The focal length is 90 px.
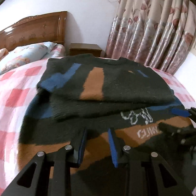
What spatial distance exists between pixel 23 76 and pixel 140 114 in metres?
0.308

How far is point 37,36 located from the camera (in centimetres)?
96.9

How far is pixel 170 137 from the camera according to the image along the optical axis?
133 millimetres

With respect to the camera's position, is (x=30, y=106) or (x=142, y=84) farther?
(x=142, y=84)

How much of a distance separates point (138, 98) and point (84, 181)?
0.550 ft

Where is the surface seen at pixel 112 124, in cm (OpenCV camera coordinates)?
(2.4, 4.1, 14.2)

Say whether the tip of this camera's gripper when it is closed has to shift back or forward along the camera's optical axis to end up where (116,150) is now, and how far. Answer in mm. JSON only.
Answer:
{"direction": "back", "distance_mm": 57}

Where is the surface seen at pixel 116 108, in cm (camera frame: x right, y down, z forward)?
(3.2, 1.8, 15.8)

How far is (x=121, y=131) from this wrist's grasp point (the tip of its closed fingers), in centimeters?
3.8

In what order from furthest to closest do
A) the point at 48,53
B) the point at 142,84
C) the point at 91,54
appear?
the point at 48,53 → the point at 91,54 → the point at 142,84

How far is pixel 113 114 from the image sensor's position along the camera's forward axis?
0.157 meters

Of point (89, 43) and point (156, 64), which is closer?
point (156, 64)

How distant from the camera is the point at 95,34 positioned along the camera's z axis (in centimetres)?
130.1

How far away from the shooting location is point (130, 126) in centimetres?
14.4

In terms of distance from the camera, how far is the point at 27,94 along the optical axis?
0.492ft

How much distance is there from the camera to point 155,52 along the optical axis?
1.676 feet

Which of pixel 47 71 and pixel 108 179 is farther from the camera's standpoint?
pixel 47 71

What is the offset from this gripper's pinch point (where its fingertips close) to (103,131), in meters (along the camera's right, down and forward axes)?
(0.009, 0.005, 0.003)

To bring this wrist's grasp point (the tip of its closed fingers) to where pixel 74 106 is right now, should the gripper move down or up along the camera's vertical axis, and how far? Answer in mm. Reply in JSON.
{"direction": "up", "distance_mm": 32}

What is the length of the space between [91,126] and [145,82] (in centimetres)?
18.7

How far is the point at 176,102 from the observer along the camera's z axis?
0.748 ft

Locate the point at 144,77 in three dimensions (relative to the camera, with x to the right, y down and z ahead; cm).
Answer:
(14.1, -6.6, 25.4)

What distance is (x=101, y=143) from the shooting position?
0.117 m

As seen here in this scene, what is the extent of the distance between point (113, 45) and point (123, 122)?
1348mm

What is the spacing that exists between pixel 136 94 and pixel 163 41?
1.839 ft

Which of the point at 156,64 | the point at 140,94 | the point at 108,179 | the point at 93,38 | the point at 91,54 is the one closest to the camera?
the point at 108,179

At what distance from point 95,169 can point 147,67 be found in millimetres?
387
